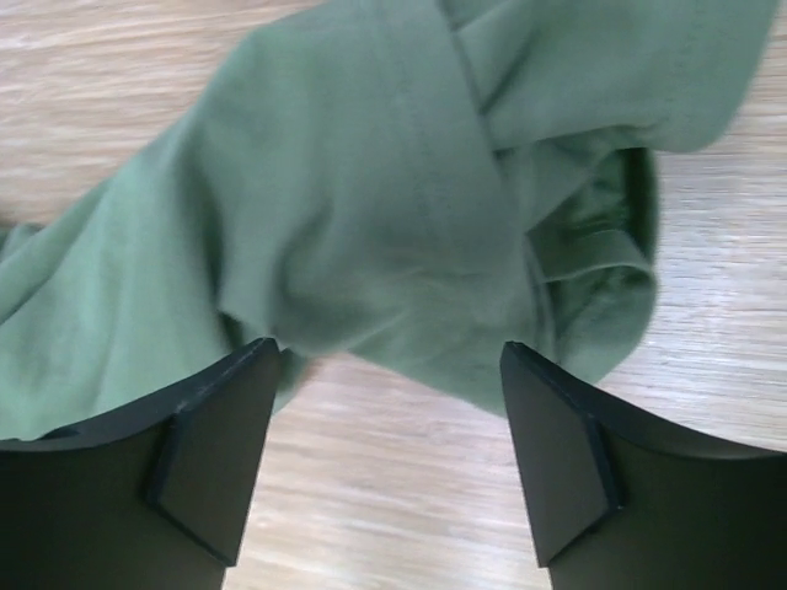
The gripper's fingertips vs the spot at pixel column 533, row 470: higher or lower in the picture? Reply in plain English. In the picture, the gripper's fingertips appear higher than the spot at pixel column 533, row 470.
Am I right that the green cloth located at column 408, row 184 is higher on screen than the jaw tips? Yes.
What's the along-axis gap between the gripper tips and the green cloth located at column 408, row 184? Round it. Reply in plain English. Looks like 3 cm.
